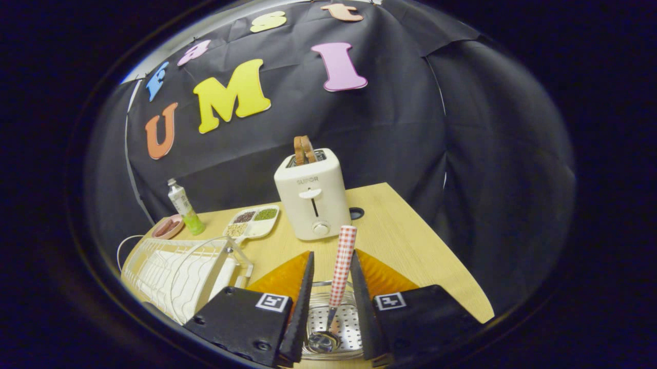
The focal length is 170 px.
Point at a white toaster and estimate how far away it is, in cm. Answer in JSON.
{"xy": [309, 182], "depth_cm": 24.8}
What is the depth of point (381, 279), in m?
0.089
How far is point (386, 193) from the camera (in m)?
0.442
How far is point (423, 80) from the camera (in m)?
0.447
